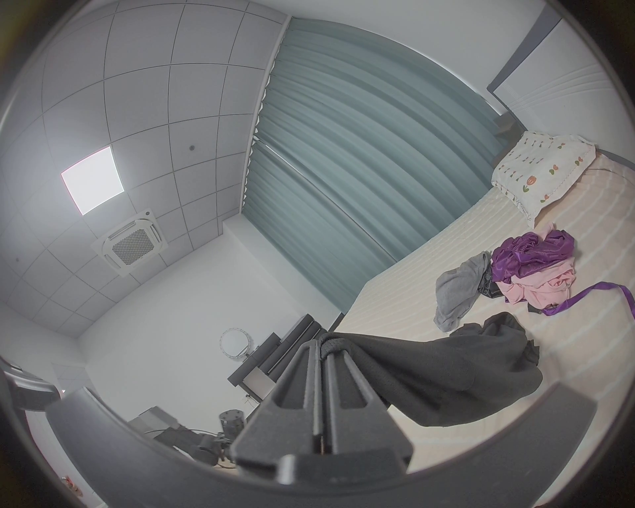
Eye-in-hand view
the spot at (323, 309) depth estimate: 3034 millimeters
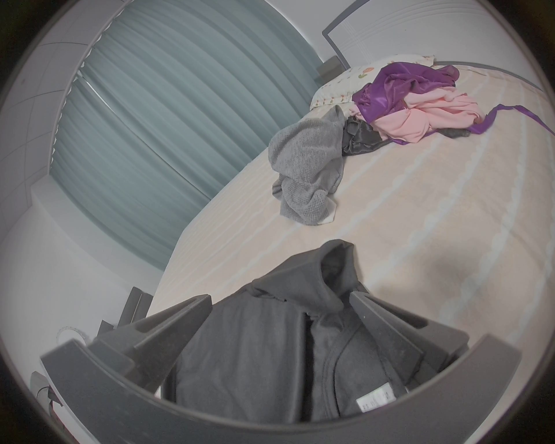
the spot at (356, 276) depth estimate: 136 millimeters
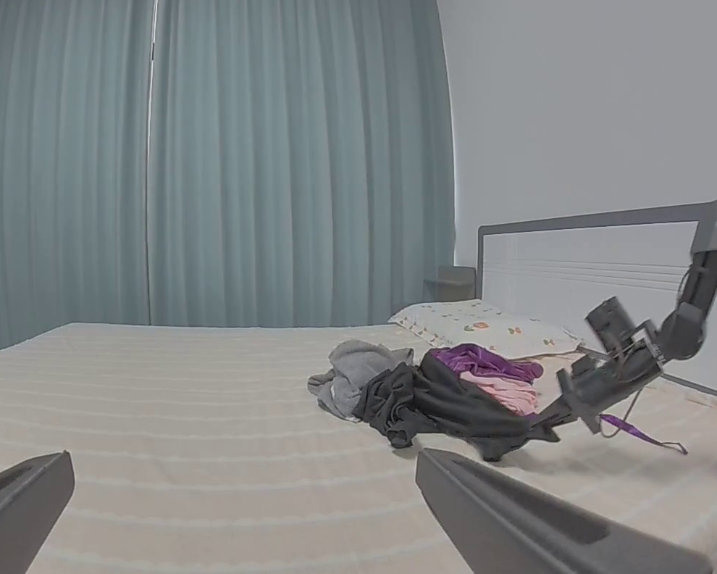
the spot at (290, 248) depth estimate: 1941 millimeters
